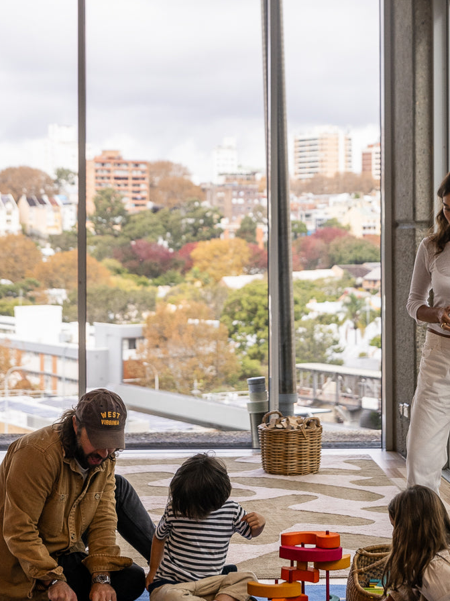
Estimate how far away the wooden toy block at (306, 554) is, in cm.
365.6
